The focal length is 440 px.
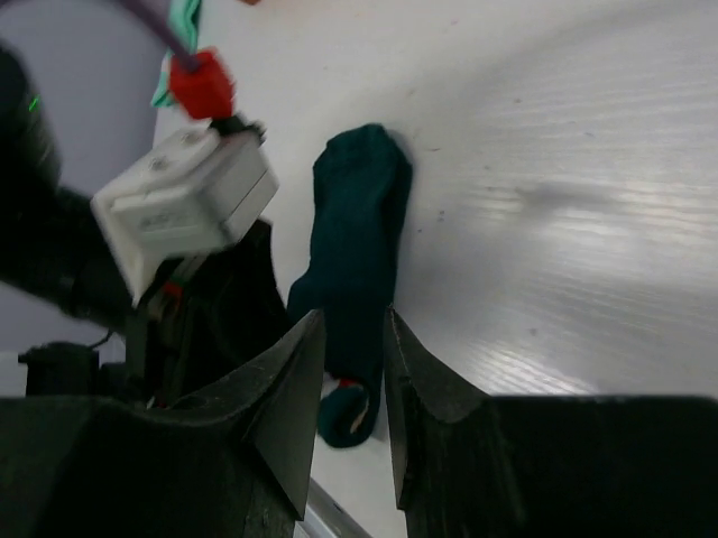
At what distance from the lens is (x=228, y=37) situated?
46.9 centimetres

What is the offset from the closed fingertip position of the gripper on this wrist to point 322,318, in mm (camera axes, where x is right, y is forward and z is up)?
(-10, -1, 1)

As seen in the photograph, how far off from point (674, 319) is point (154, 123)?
813mm

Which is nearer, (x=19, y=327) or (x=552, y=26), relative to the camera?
(x=552, y=26)

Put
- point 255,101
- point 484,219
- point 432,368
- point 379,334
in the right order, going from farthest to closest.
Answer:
point 255,101, point 379,334, point 484,219, point 432,368

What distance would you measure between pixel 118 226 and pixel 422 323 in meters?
0.141

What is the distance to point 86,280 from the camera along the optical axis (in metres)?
0.195

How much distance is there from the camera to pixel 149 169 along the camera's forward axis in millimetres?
141

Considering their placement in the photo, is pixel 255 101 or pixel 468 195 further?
pixel 255 101

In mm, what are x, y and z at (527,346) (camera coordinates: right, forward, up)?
(64, 178, -32)

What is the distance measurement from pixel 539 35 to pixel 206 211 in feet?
0.505

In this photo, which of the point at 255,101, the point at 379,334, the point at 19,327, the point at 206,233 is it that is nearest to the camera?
the point at 206,233

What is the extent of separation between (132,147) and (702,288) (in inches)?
31.81

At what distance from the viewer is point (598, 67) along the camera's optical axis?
16.4 centimetres

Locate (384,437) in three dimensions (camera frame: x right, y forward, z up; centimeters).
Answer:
(0.9, 23.8, -9.2)

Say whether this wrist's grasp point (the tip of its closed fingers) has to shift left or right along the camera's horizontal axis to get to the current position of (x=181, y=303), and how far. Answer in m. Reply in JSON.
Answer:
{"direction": "left", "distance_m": 0.070}

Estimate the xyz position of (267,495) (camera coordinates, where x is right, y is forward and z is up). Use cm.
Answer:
(-1.7, 7.3, -3.8)

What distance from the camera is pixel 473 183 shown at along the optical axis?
0.205m

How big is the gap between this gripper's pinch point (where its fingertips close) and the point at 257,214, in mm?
51

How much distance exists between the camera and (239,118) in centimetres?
16.0

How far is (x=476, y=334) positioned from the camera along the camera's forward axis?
0.197m

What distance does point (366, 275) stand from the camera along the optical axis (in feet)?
0.809

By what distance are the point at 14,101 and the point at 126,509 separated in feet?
0.566

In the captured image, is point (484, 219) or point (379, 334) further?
point (379, 334)

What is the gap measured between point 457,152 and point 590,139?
6.4 centimetres

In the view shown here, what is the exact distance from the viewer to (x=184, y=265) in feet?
0.599

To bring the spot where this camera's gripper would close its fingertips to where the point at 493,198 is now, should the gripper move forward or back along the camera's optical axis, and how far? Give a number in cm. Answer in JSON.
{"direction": "forward", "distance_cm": 4.7}
